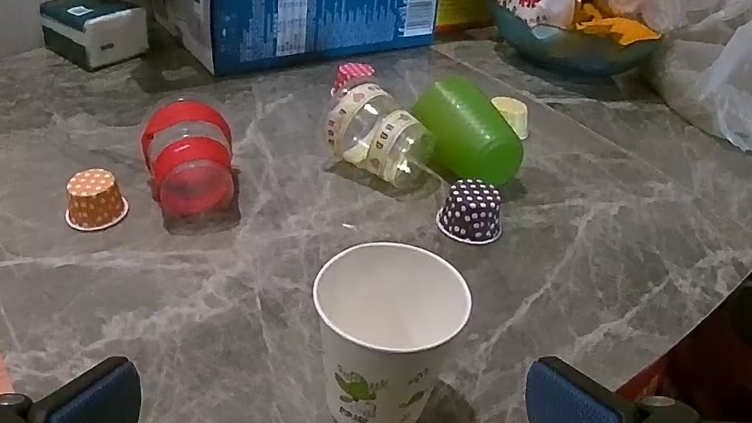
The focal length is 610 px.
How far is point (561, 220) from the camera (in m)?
0.469
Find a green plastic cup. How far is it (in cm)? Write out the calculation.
Pixel: (478, 144)
Edges: (428, 88), (503, 183)
Apparent size = sqrt((503 - 428)**2 + (183 - 88)**2) = 121 px
Actual size ~ 10.1 cm
Distance from the camera = focal length * actual size / apparent size = 610 * 10.1 / 121 = 50.9 cm
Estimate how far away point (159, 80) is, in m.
0.649
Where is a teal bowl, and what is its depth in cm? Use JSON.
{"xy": [568, 52], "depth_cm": 68.0}
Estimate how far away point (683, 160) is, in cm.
57.2
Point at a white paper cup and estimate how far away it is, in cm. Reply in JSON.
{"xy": [393, 306], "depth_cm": 30.3}
